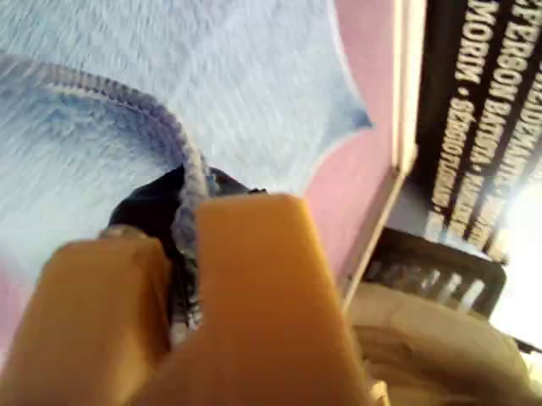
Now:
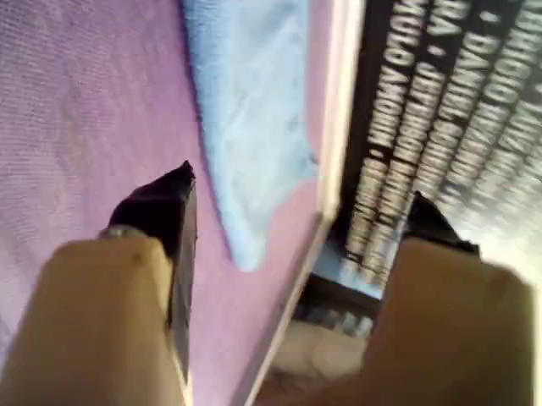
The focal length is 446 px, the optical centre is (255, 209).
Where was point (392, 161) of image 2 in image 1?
[488, 101]
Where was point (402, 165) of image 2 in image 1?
[501, 105]
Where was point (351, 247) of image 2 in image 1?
[438, 199]
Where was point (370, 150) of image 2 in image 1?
[459, 89]
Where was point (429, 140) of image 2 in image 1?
[538, 72]
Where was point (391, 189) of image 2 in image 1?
[486, 135]
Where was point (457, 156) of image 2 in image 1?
out of view
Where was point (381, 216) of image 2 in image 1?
[473, 166]
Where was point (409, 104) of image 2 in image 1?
[510, 28]
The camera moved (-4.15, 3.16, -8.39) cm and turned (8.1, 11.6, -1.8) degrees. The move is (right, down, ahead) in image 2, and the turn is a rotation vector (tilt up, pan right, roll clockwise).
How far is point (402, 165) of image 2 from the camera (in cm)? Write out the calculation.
Match in image 1: (501, 105)
Lens distortion: small
Without the rotation = (501, 105) rotated by (-8.1, -11.6, 1.8) degrees = (392, 181)
Parallax in y = 181 - 165 = 16 px
Pixels from centre = 181 - 209 = -28 px
Depth = (focal length * move down - pixels from centre * move ahead) / parallax = (446 * 3.16 - (-28) * (-8.39)) / 16 = (1409.36 - 234.92) / 16 = 1174.44 / 16 = 73.4 cm
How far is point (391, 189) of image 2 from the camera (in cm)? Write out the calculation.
Match in image 1: (486, 135)
Lens distortion: small
Without the rotation = (486, 135) rotated by (-8.1, -11.6, 1.8) degrees = (380, 207)
Parallax in y = 207 - 189 = 18 px
Pixels from centre = 207 - 209 = -2 px
Depth = (focal length * move down - pixels from centre * move ahead) / parallax = (446 * 3.16 - (-2) * (-8.39)) / 18 = (1409.36 - 16.78) / 18 = 1392.58 / 18 = 77.4 cm
